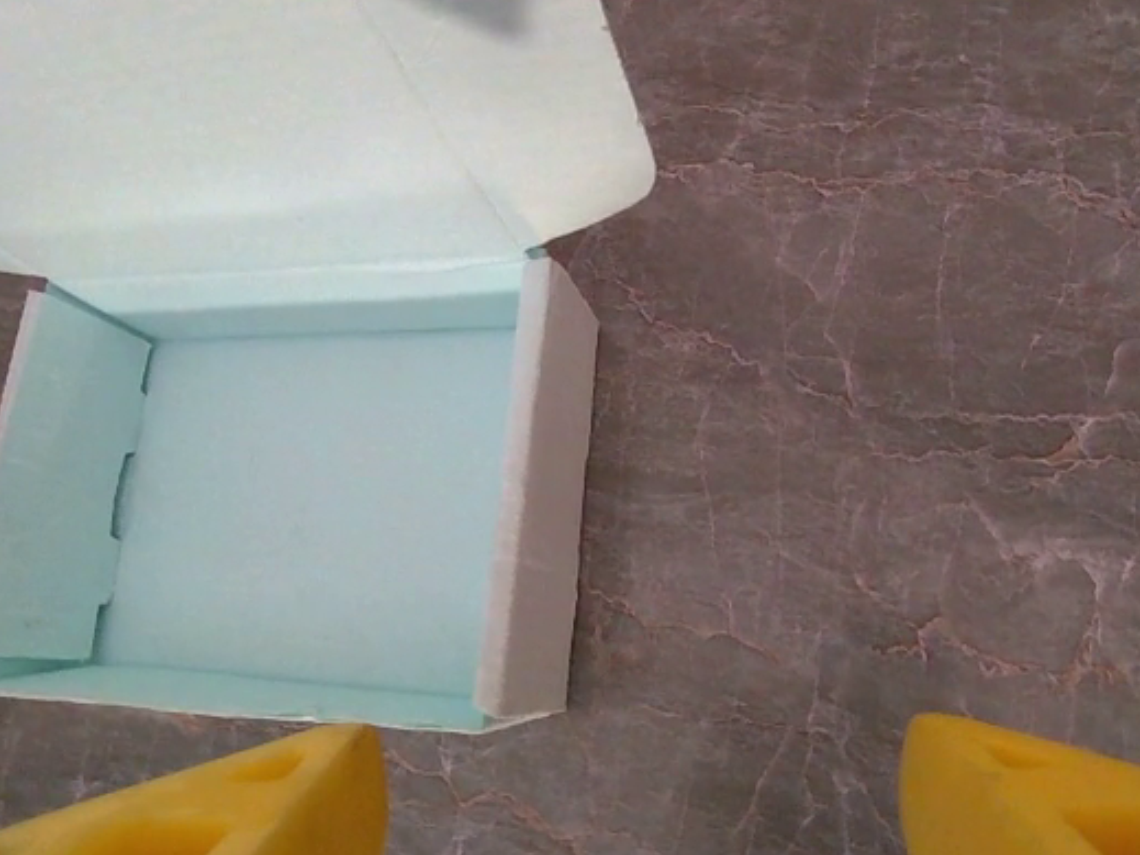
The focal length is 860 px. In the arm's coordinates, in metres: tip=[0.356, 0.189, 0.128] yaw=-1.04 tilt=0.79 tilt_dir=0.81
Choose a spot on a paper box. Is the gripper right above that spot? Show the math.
Paper box: pixel (277, 143)
Where the gripper would land: (766, 728)
Gap right in the picture ≈ -0.078 m
Gap up in the picture ≈ 0.108 m
Picture right, in the arm's axes = (cos(yaw), sin(yaw)) = (cos(-1.04), sin(-1.04)) = (0.506, -0.862)
Picture up, in the arm's axes = (-sin(yaw), cos(yaw)) = (0.862, 0.506)
Move = gap right · picture right + gap up · picture up = -0.078 · (0.506, -0.862) + 0.108 · (0.862, 0.506) = (0.054, 0.122) m
New position = tip + move = (0.356, 0.189) + (0.054, 0.122) = (0.410, 0.311) m
Distance to move = √(0.054² + 0.122²) = 0.133 m
Lined up (within 0.02 m)? 0.133 ≥ 0.02, so no
